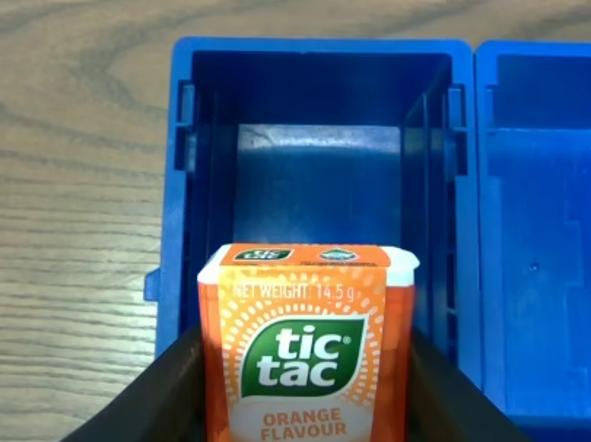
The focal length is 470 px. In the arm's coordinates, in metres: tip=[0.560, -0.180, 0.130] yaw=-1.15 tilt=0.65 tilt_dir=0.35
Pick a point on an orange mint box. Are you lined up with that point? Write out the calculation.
Orange mint box: at (307, 340)
Going straight down, the gripper lands at: (297, 355)
Error right in the picture ~ 0.002 m
Error up in the picture ~ 0.006 m
Picture right, in the arm's axes = (cos(yaw), sin(yaw)) = (cos(-1.15), sin(-1.15)) = (0.408, -0.913)
Picture up, in the arm's axes = (-sin(yaw), cos(yaw)) = (0.913, 0.408)
Move = error right * picture right + error up * picture up = 0.002 * (0.408, -0.913) + 0.006 * (0.913, 0.408) = (0.006, 0.001) m
New position = tip + move = (0.560, -0.180) + (0.006, 0.001) = (0.566, -0.179) m
Length of the move = sqrt(0.006**2 + 0.001**2) = 0.006 m
Lined up (within 0.02 m)? 0.006 < 0.02, so yes
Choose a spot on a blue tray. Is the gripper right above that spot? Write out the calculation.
Blue tray: at (321, 51)
Going straight down, the gripper lands at: (297, 355)
Error right in the picture ~ 0.006 m
Error up in the picture ~ 0.087 m
Picture right, in the arm's axes = (cos(yaw), sin(yaw)) = (cos(-1.15), sin(-1.15)) = (0.408, -0.913)
Picture up, in the arm's axes = (-sin(yaw), cos(yaw)) = (0.913, 0.408)
Move = error right * picture right + error up * picture up = 0.006 * (0.408, -0.913) + 0.087 * (0.913, 0.408) = (0.082, 0.030) m
New position = tip + move = (0.560, -0.180) + (0.082, 0.030) = (0.642, -0.150) m
Length of the move = sqrt(0.082**2 + 0.030**2) = 0.087 m
Lined up (within 0.02 m)? 0.087 >= 0.02, so no
